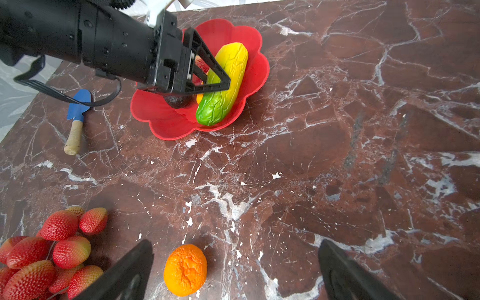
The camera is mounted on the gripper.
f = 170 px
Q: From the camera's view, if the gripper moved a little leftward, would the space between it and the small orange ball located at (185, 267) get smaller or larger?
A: Smaller.
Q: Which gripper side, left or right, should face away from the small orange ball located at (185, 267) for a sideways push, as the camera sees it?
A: Right.
